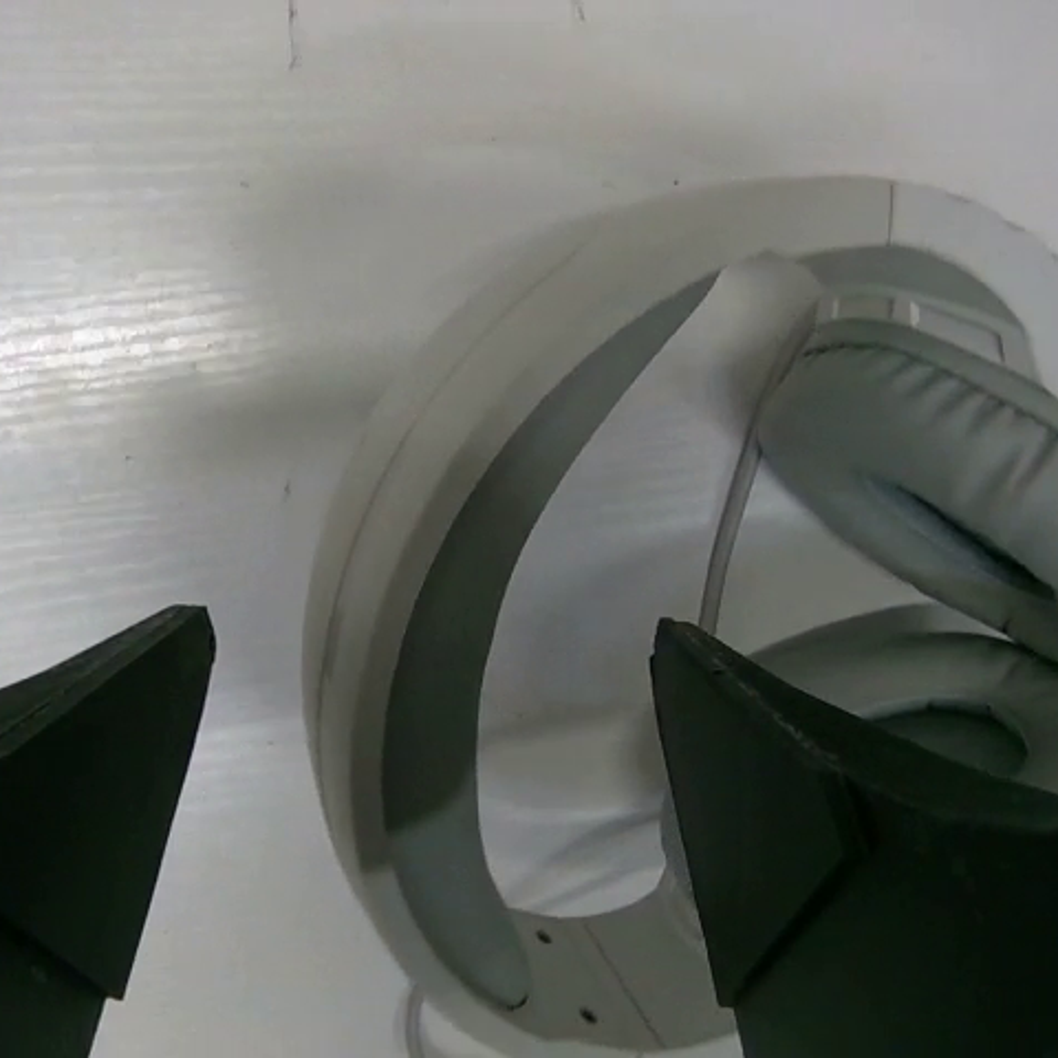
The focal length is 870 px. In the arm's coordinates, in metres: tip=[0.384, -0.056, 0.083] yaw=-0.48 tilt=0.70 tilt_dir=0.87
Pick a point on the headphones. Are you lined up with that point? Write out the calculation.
Headphones: at (909, 424)
Going straight down, the gripper lands at: (425, 633)
Offset right in the picture ≈ 0.090 m
Offset up in the picture ≈ 0.035 m
Picture right, in the arm's axes = (cos(yaw), sin(yaw)) = (cos(-0.48), sin(-0.48)) = (0.887, -0.462)
Picture up, in the arm's axes = (-sin(yaw), cos(yaw)) = (0.462, 0.887)
Move = offset right × picture right + offset up × picture up = 0.090 × (0.887, -0.462) + 0.035 × (0.462, 0.887) = (0.096, -0.011) m
New position = tip + move = (0.384, -0.056) + (0.096, -0.011) = (0.480, -0.067) m
Length of the move = √(0.096² + (-0.011)²) = 0.097 m
Lined up (within 0.02 m)? 0.097 ≥ 0.02, so no
